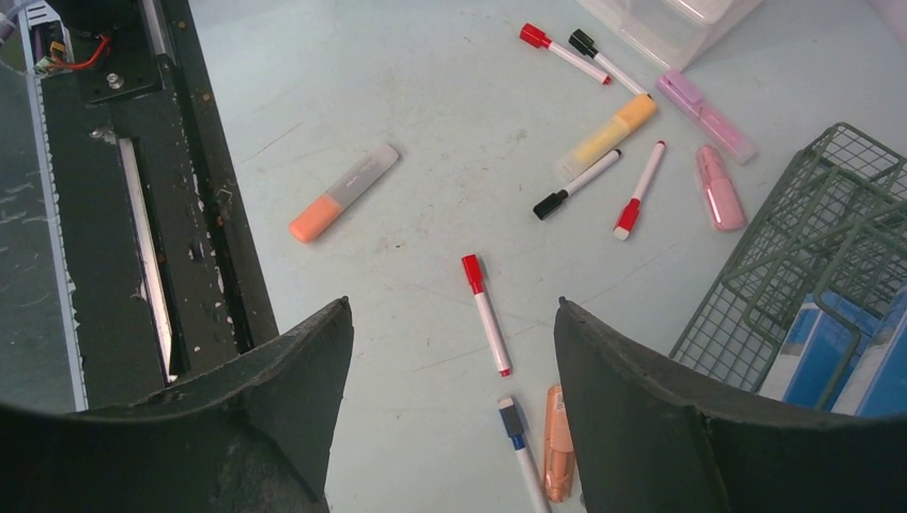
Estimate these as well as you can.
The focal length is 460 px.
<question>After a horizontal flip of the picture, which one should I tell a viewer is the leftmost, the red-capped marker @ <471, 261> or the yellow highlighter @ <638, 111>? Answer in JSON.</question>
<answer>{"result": "the yellow highlighter"}</answer>
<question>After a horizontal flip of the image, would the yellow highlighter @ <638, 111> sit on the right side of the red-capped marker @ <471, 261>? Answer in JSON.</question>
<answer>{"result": "no"}</answer>
